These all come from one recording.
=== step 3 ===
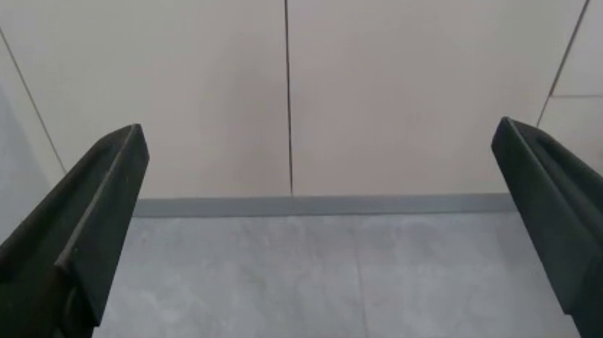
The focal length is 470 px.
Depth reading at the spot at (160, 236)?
96 cm
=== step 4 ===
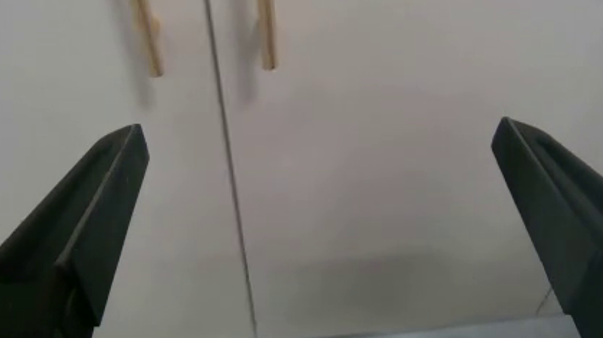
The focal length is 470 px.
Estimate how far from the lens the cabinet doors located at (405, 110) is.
38 cm
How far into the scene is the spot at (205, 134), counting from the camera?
36 cm
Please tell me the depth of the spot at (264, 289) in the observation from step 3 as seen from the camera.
86 cm
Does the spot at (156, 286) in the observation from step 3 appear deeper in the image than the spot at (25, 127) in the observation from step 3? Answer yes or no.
Yes
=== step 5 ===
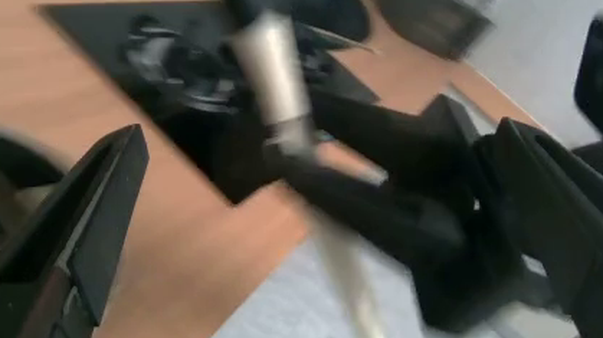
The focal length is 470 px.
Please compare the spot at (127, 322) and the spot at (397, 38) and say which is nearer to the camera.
The spot at (127, 322)
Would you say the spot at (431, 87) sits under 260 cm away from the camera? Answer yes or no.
Yes
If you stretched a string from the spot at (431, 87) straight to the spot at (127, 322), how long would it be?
147 cm
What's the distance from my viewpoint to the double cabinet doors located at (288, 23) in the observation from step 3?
63 cm
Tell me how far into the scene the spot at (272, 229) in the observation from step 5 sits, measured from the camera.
63 cm
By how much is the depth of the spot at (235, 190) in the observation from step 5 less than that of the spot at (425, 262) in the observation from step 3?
27 cm
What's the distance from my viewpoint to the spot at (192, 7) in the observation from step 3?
61 cm
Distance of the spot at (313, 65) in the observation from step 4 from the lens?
33 cm
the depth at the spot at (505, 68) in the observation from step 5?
214 cm
